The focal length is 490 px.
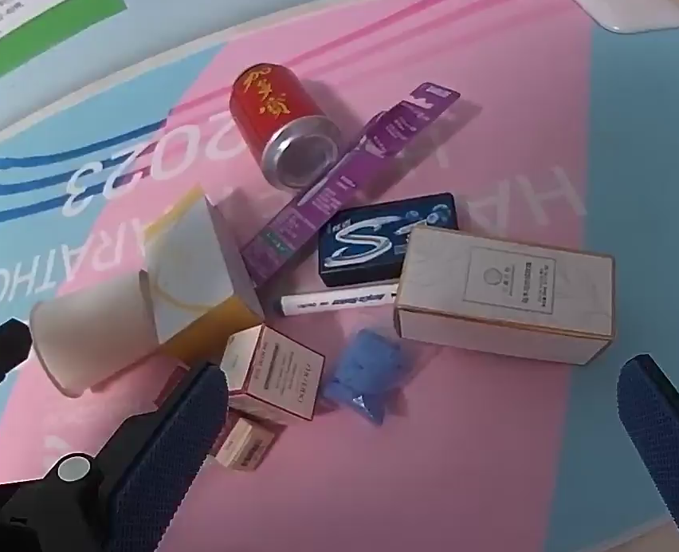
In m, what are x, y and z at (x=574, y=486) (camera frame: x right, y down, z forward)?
(0.118, 0.114, 0.218)

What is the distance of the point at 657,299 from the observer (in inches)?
9.97

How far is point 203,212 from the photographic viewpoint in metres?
0.325

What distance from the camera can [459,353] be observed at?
27.5cm

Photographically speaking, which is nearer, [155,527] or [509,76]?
[155,527]

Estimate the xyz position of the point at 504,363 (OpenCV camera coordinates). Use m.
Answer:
(0.093, 0.051, 0.264)

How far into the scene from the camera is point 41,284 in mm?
401

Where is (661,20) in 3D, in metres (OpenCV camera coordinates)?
(0.331, -0.268, 0.379)

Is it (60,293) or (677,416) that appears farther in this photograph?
(60,293)

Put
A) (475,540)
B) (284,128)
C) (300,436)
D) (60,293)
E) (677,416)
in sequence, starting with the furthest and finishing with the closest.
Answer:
1. (60,293)
2. (284,128)
3. (300,436)
4. (475,540)
5. (677,416)

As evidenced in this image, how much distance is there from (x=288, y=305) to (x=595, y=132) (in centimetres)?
26.5

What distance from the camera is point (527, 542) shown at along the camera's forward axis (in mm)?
211

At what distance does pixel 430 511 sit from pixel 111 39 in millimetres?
643

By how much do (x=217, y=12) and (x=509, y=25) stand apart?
1.192ft

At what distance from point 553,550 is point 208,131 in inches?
17.15

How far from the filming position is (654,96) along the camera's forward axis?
334mm

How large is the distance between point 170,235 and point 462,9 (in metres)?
0.382

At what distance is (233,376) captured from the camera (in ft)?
0.814

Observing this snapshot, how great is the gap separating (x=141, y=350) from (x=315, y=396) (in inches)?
4.90

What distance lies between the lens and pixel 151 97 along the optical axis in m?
0.510

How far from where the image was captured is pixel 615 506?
0.673 ft

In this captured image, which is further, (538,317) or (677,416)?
(538,317)

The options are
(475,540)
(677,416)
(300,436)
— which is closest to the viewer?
(677,416)
